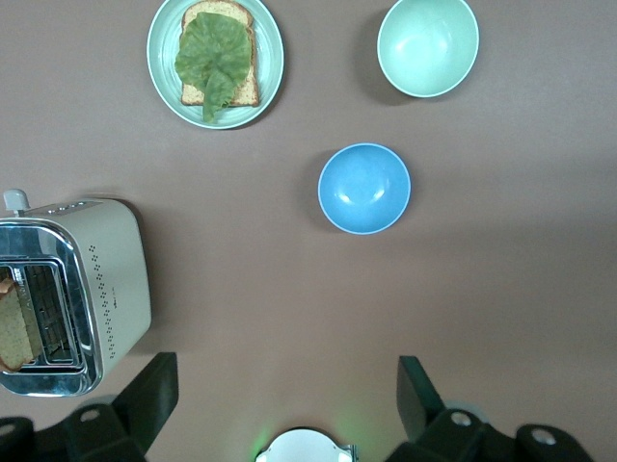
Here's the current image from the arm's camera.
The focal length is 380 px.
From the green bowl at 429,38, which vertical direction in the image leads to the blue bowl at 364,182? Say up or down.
Down
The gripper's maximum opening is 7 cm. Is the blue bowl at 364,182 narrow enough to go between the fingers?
Nope
